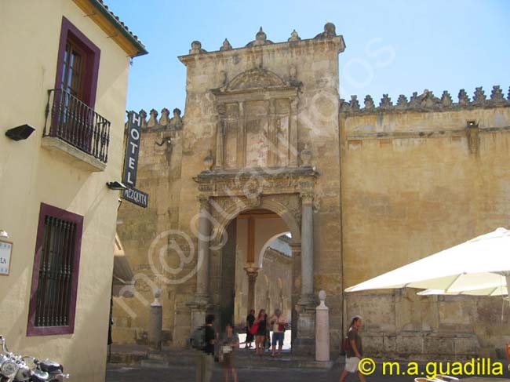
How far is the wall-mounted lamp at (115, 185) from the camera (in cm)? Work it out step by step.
Opposite edges: (106, 185), (125, 186)
Real size ≈ 33.7 cm
Apparent size = √((125 - 106)² + (186 - 185)²) = 19 px
Focal length ≈ 570 px
Depth = focal length × real size / apparent size = 570 × 33.7 / 19 = 1011.0 cm
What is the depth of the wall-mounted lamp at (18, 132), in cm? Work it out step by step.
Opposite edges: (6, 137), (35, 128)
Real size ≈ 37.6 cm
Apparent size = √((35 - 6)² + (137 - 128)²) = 30 px
Depth = focal length × real size / apparent size = 570 × 37.6 / 30 = 714.4 cm
